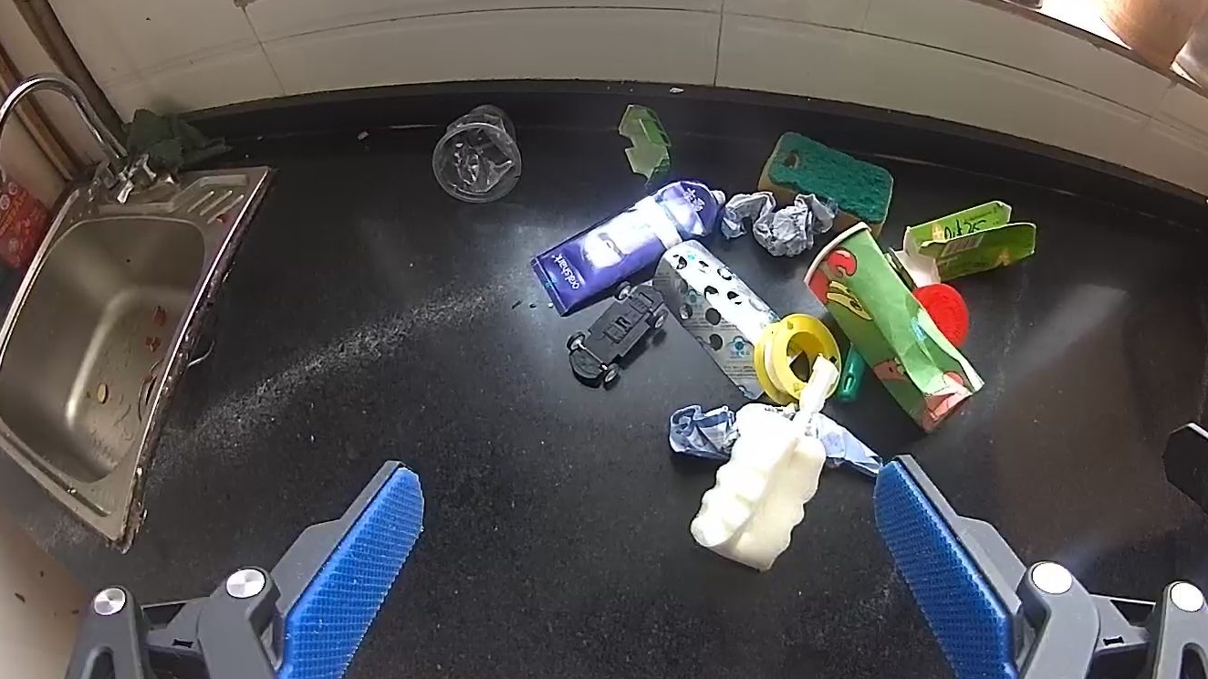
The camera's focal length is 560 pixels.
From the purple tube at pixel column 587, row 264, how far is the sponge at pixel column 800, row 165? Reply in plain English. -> Estimated: 18.1 cm.
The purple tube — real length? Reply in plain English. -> About 14.1 cm, I think.
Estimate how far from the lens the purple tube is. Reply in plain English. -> The depth is 39.3 cm.
